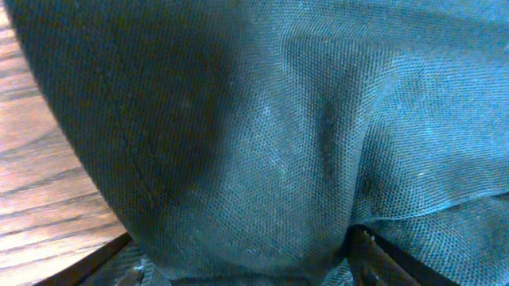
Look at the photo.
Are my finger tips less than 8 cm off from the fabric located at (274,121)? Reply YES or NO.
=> YES
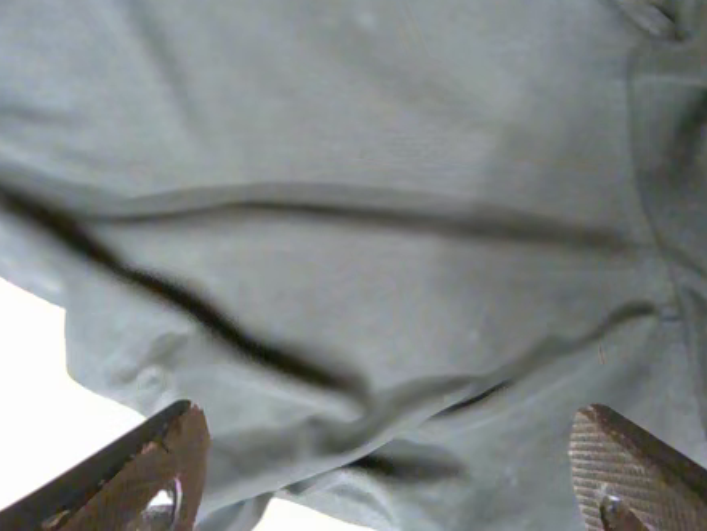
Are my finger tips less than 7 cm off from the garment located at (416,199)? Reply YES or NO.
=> NO
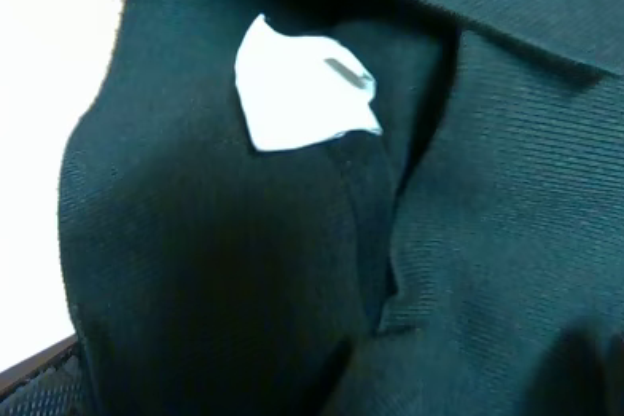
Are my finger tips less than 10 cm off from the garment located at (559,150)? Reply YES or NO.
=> YES
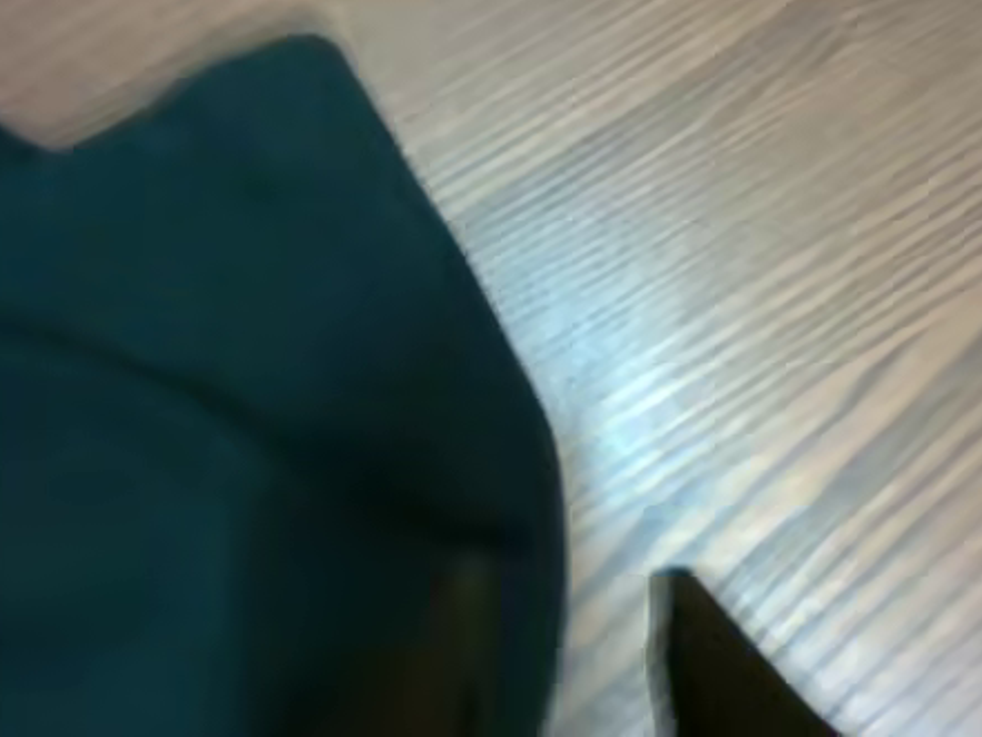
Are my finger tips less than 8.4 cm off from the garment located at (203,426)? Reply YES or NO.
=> NO
